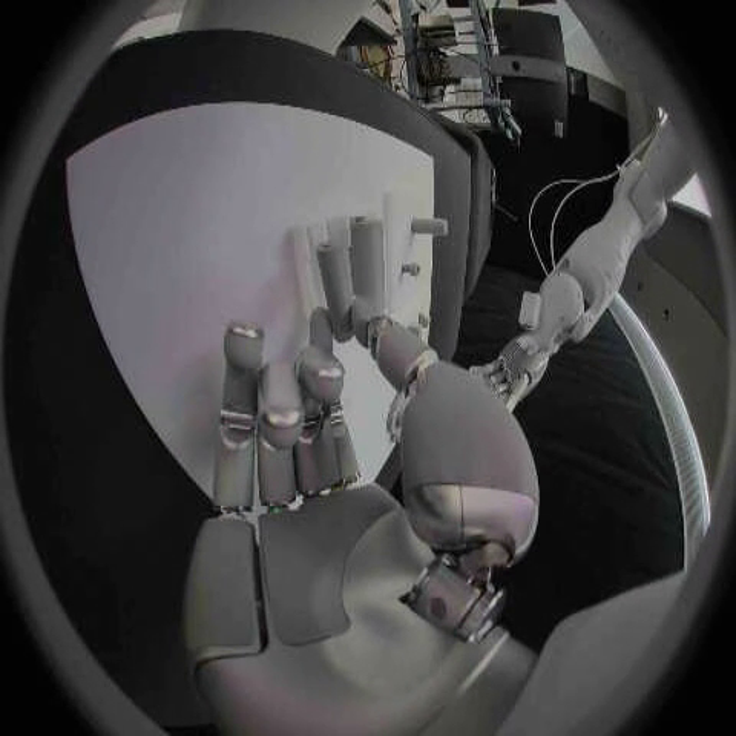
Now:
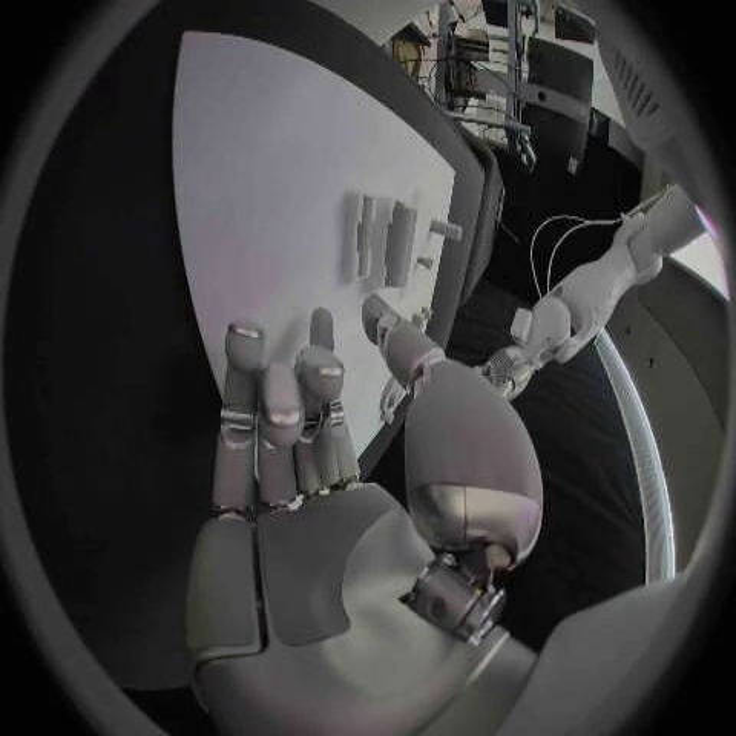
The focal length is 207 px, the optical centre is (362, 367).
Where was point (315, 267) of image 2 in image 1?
[276, 312]
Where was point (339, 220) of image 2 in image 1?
[295, 253]
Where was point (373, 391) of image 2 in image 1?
[375, 416]
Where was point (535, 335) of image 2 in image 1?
[547, 317]
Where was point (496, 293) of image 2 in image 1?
[503, 277]
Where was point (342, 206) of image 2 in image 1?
[296, 237]
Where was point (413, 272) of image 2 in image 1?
[400, 281]
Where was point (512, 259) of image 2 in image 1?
[513, 239]
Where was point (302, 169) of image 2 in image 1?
[239, 214]
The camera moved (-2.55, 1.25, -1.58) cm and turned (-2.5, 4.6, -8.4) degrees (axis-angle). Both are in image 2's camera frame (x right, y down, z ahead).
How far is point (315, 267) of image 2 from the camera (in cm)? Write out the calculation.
Same point in image 1: (276, 312)
Lens distortion: too large to triangulate
Depth ~ 12.6 cm
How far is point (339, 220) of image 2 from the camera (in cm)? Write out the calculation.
Same point in image 1: (295, 253)
Lens distortion: too large to triangulate
Depth ~ 12.6 cm
